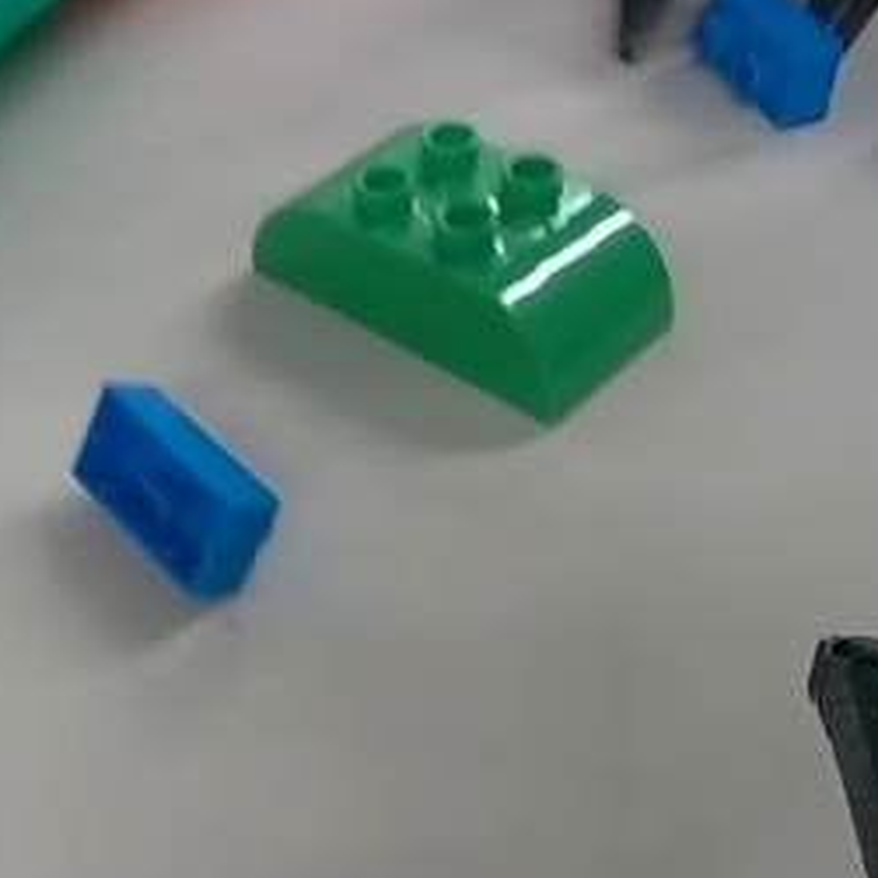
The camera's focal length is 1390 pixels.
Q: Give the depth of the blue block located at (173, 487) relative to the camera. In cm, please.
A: It's about 18.2 centimeters away.
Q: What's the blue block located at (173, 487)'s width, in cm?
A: Maybe 1.7 centimeters.
